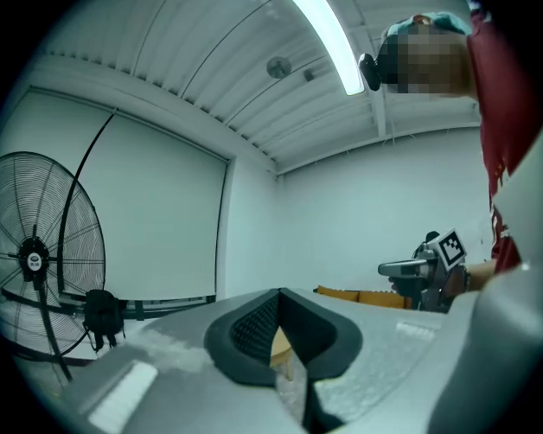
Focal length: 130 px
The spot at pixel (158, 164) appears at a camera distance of 124.0 centimetres.
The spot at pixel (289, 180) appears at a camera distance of 265.9 centimetres.
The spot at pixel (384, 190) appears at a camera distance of 151.0 centimetres.
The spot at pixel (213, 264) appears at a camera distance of 158.4 centimetres.
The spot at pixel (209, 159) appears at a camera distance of 183.8 centimetres.
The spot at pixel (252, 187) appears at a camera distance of 217.2 centimetres.
